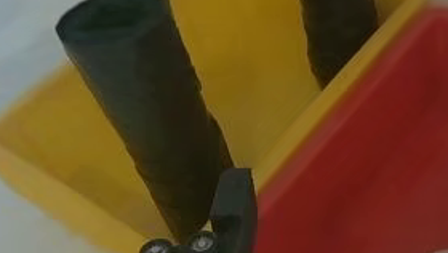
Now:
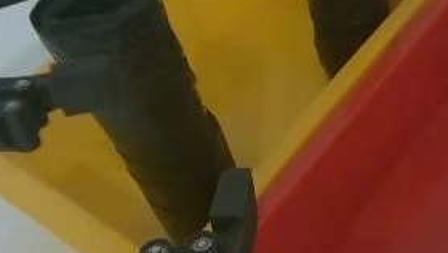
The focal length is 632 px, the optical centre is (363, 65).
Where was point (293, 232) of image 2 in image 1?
[288, 228]
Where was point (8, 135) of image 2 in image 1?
moved
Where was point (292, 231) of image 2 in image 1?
[286, 226]
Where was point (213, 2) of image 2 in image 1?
[211, 13]
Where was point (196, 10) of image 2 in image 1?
[195, 21]
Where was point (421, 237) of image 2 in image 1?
[404, 234]
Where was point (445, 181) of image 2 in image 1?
[427, 183]
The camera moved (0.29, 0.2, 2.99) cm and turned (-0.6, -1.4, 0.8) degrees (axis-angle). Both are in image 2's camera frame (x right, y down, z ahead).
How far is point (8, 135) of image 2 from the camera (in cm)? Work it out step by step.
Match in image 1: it moved, so can't triangulate
Depth by eye ≈ 18.6 cm
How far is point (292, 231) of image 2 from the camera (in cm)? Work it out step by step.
Match in image 1: (286, 226)
Lens distortion: small
With the camera's turn undone = (286, 226) rotated by (0.6, 1.4, -0.8) degrees = (304, 220)
Parallax in x = 304 − 292 = 12 px
Pixels from centre = 304 − 363 = -59 px
Depth = (focal length × move right − pixels from centre × move ahead) / parallax = (632 × 0.29 − (-59) × 2.99) / 12 = (183.28 − (-176.41)) / 12 = 359.69 / 12 = 30.0 cm
